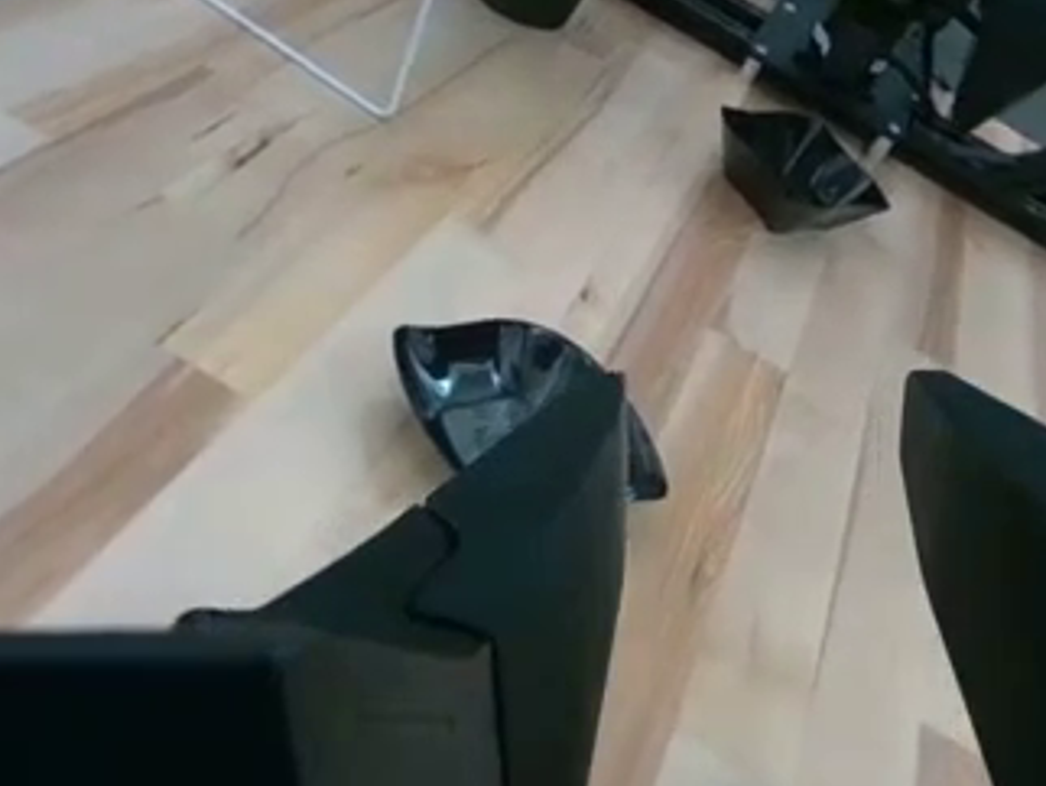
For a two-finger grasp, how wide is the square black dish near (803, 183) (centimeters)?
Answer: Approximately 8.7 cm.
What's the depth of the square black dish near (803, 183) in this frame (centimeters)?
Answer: Approximately 59.8 cm.
